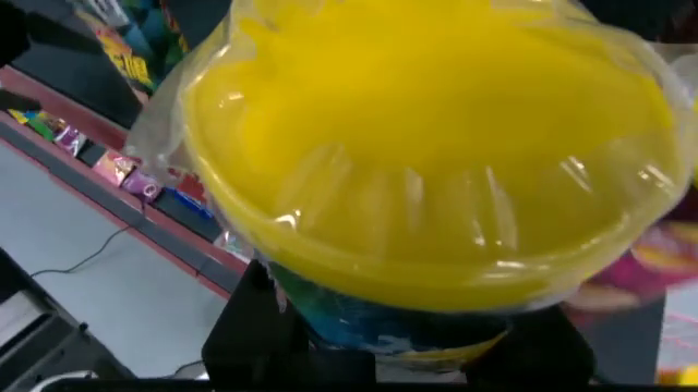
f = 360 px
[INFO] nearer of the point at x=175, y=299 and the point at x=108, y=161: The point at x=108, y=161
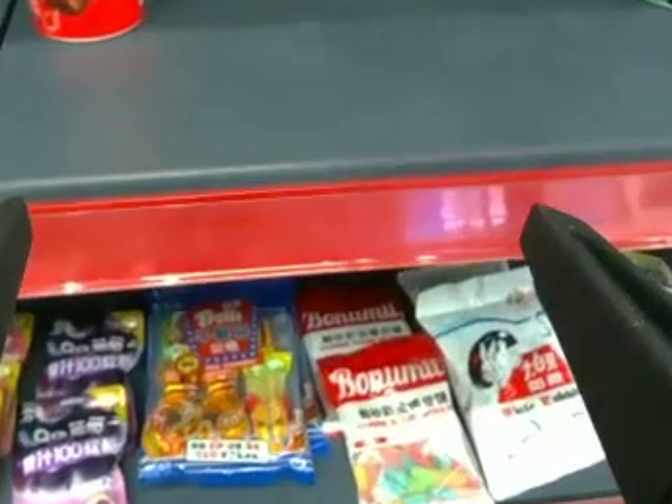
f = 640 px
[INFO] nearer of the point at x=67, y=22 and the point at x=187, y=148: The point at x=187, y=148
